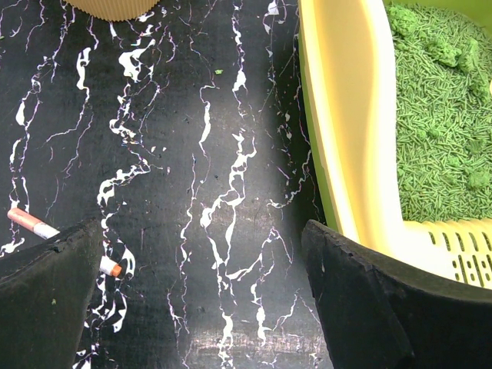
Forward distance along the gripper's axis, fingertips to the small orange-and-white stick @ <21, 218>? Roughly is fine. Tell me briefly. Something like 0.10 m.
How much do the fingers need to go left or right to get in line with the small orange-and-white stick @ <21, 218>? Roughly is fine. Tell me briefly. Approximately 0.18 m to the left.
